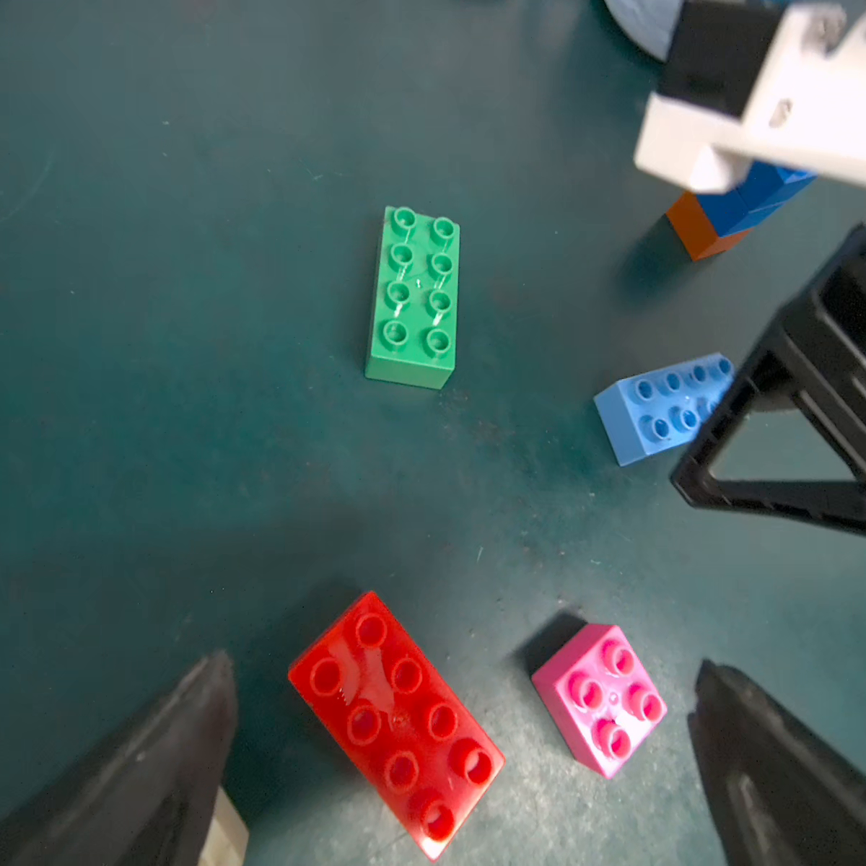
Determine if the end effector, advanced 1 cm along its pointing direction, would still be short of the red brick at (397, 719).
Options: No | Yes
Yes
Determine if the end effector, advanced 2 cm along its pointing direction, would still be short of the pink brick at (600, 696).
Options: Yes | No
Yes
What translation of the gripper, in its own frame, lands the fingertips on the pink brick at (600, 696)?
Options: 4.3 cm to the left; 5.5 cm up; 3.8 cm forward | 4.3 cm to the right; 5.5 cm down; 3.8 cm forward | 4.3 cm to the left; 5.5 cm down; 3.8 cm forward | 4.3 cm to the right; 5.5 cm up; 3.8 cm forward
4.3 cm to the right; 5.5 cm down; 3.8 cm forward
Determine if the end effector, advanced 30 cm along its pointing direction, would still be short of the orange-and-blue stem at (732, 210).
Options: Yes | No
No
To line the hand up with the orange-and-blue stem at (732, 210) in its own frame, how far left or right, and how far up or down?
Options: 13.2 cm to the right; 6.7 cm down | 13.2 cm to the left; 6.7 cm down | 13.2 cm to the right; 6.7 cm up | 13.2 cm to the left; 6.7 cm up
13.2 cm to the right; 6.7 cm up
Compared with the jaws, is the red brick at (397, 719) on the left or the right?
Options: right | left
left
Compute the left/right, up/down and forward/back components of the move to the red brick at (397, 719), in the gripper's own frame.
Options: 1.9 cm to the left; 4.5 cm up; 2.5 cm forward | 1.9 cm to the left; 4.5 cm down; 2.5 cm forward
1.9 cm to the left; 4.5 cm down; 2.5 cm forward
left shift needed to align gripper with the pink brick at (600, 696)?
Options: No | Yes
No
